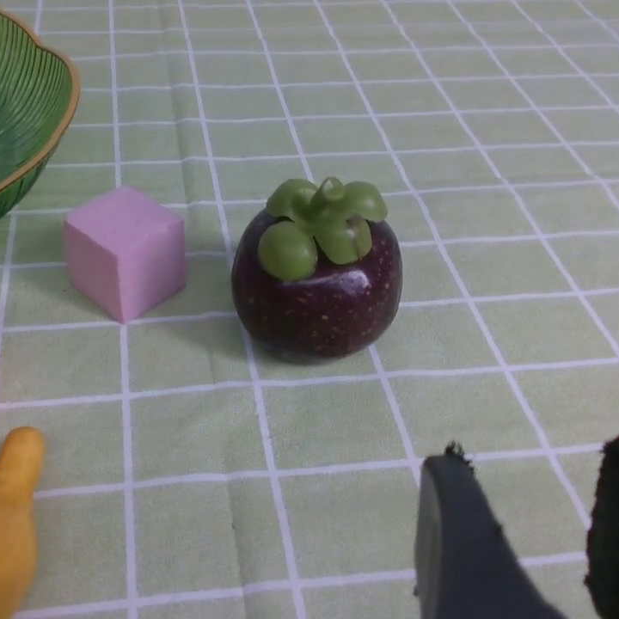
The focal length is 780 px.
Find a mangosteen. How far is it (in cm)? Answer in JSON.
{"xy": [317, 269], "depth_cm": 26.3}
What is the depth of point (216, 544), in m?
0.239
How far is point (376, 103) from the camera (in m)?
0.444
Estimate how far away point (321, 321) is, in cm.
26.8
